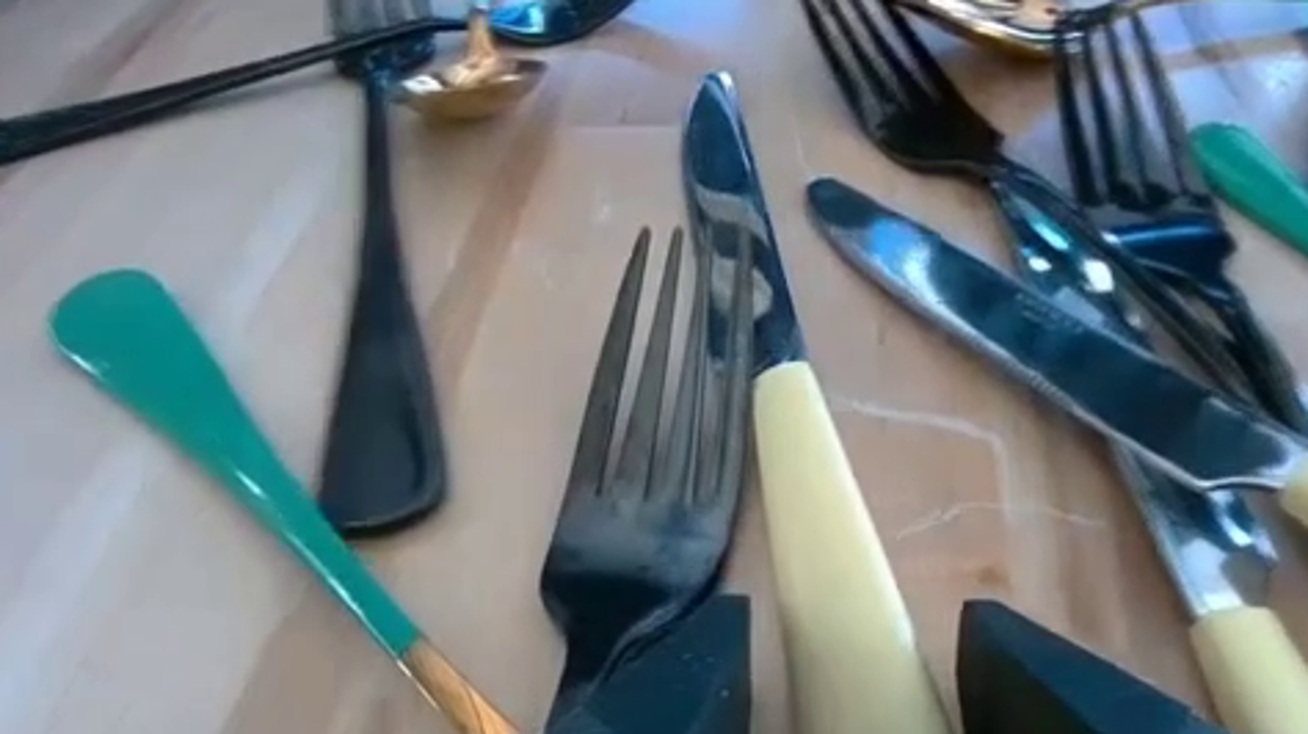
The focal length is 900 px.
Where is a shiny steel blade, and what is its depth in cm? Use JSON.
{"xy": [732, 183], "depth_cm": 15.2}
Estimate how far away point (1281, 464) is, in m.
0.106
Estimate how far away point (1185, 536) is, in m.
0.107
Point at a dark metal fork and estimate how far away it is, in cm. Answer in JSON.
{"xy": [627, 475], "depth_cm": 11.5}
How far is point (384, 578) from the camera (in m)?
0.111
